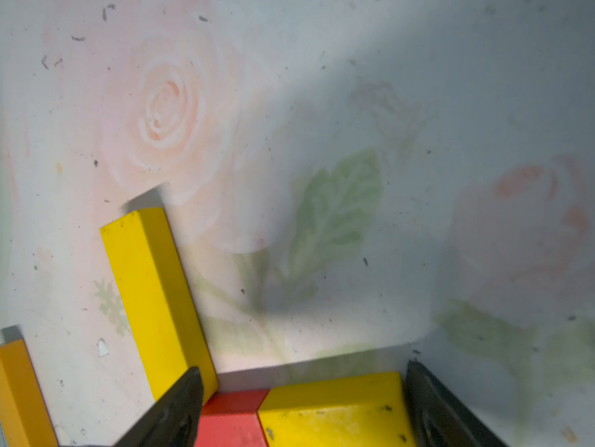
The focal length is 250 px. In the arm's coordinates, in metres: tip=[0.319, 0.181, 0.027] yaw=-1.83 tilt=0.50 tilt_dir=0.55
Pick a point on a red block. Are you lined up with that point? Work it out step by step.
Red block: pixel (228, 425)
Spot straight below the gripper: (310, 349)
Offset right in the image ≈ -0.032 m
Offset up in the image ≈ -0.031 m
Image right, in the arm's axes = (cos(yaw), sin(yaw)) = (cos(-1.83), sin(-1.83)) = (-0.256, -0.967)
Image up, in the arm's axes = (-sin(yaw), cos(yaw)) = (0.967, -0.256)
Move = offset right · image right + offset up · image up = -0.032 · (-0.256, -0.967) + (-0.031) · (0.967, -0.256) = (-0.022, 0.039) m
Target = tip + move = (0.319, 0.181) + (-0.022, 0.039) = (0.297, 0.220) m
Distance to move = √((-0.022)² + 0.039²) = 0.045 m
Lined up (within 0.02 m)? 0.045 ≥ 0.02, so no
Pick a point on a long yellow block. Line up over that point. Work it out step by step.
Long yellow block: pixel (343, 412)
Spot straight below the gripper: (310, 349)
Offset right in the image ≈ 0.017 m
Offset up in the image ≈ -0.010 m
Image right, in the arm's axes = (cos(yaw), sin(yaw)) = (cos(-1.83), sin(-1.83)) = (-0.256, -0.967)
Image up, in the arm's axes = (-sin(yaw), cos(yaw)) = (0.967, -0.256)
Move = offset right · image right + offset up · image up = 0.017 · (-0.256, -0.967) + (-0.010) · (0.967, -0.256) = (-0.014, -0.014) m
Target = tip + move = (0.319, 0.181) + (-0.014, -0.014) = (0.305, 0.167) m
Distance to move = √((-0.014)² + (-0.014)²) = 0.01980 m
Lined up before moving (within 0.02 m)? 0.01980 < 0.02, so yes
